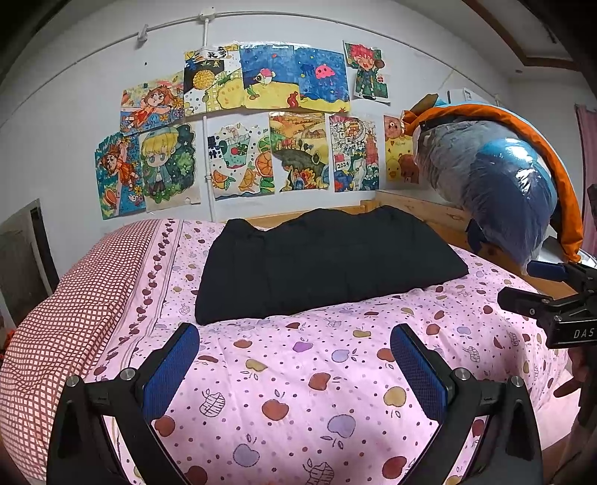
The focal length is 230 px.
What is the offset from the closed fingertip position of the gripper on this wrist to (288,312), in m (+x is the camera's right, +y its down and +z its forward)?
(-0.009, 0.051, 0.225)

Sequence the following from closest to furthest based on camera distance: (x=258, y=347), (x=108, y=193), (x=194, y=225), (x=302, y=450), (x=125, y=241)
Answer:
(x=302, y=450), (x=258, y=347), (x=125, y=241), (x=194, y=225), (x=108, y=193)

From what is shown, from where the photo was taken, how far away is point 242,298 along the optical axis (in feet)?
1.189

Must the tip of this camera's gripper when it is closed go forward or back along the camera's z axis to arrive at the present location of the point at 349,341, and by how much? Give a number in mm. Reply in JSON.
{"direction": "forward", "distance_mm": 88}

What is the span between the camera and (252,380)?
168 mm

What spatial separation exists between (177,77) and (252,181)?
0.609m

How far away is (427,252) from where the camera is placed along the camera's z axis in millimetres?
413

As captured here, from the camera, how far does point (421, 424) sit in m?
0.115

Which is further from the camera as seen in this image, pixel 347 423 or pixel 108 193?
pixel 108 193

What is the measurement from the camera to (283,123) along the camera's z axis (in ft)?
2.806

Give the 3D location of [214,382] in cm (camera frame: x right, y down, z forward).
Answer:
(-6.6, 10.2, 16.1)

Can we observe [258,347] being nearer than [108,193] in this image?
Yes

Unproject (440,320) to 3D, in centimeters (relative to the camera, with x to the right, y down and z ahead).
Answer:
(18.4, 7.8, 24.0)

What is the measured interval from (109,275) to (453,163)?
2.821 ft

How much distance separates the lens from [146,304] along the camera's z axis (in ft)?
1.190

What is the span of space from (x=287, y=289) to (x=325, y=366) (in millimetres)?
193

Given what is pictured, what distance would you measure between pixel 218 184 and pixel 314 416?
0.913m

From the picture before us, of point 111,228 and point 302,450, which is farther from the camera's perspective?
point 111,228

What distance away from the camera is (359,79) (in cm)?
83.4

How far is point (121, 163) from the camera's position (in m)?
0.711

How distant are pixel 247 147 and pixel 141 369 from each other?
949 millimetres

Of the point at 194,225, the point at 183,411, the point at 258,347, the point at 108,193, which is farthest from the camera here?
the point at 108,193

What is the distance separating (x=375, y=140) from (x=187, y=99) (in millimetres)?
890

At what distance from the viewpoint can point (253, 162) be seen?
885mm

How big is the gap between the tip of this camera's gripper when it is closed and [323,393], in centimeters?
7.5

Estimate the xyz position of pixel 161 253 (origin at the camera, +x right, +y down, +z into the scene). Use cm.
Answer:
(-31.4, -1.0, 47.5)

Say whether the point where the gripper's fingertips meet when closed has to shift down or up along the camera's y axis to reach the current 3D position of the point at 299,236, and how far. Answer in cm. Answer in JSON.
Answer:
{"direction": "up", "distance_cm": 7.8}
